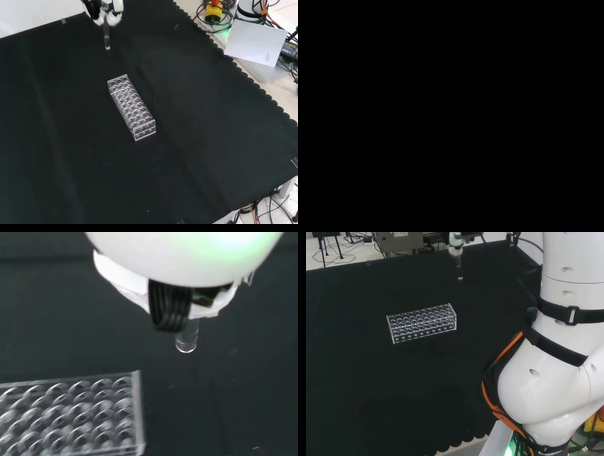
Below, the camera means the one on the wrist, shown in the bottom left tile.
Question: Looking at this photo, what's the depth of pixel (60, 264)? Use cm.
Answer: 51.3

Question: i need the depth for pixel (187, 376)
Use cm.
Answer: 44.2

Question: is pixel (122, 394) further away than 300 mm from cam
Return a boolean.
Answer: True

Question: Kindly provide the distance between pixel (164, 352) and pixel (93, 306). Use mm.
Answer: 131

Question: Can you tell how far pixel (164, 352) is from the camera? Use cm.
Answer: 45.6

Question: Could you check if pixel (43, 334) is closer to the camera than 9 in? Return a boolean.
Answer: False

